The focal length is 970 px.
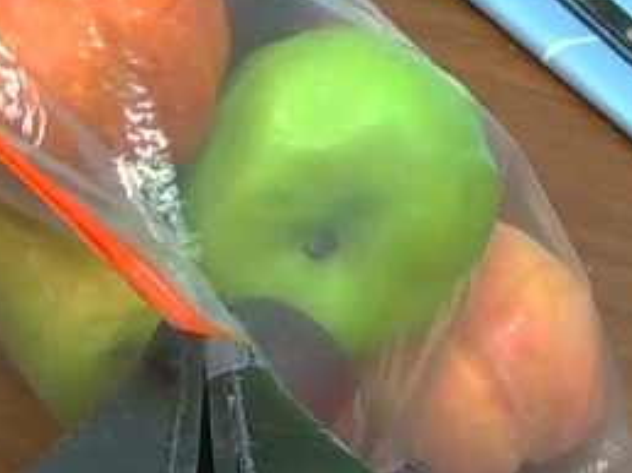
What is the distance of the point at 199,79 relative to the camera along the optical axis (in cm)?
17.2

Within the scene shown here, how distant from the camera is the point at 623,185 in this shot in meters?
0.362

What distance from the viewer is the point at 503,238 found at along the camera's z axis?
20.8 centimetres

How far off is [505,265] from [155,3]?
0.089 meters

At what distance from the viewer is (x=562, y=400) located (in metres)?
0.211

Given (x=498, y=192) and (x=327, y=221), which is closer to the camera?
(x=327, y=221)

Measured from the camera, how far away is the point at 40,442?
324 mm

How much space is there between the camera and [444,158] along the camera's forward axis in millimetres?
192

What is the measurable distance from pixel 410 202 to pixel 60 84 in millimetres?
68

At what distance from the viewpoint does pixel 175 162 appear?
6.28 inches

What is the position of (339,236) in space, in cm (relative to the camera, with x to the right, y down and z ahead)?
(0.4, 0.0, 17.2)

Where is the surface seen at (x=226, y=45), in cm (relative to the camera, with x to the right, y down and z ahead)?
(-1.7, -3.6, 18.0)

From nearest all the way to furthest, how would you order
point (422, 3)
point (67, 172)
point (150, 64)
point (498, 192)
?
point (67, 172), point (150, 64), point (498, 192), point (422, 3)

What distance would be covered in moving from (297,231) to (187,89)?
0.105 ft

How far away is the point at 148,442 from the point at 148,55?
0.093 meters

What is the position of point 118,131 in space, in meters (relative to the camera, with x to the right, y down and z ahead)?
(-0.033, -0.017, 0.157)

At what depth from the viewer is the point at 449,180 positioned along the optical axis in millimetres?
192

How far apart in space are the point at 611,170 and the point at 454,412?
202 millimetres

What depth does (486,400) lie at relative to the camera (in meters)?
0.196

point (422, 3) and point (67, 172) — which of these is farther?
point (422, 3)

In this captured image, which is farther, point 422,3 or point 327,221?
point 422,3

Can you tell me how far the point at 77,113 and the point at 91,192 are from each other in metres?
0.019

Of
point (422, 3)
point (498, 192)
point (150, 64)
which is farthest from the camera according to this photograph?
point (422, 3)
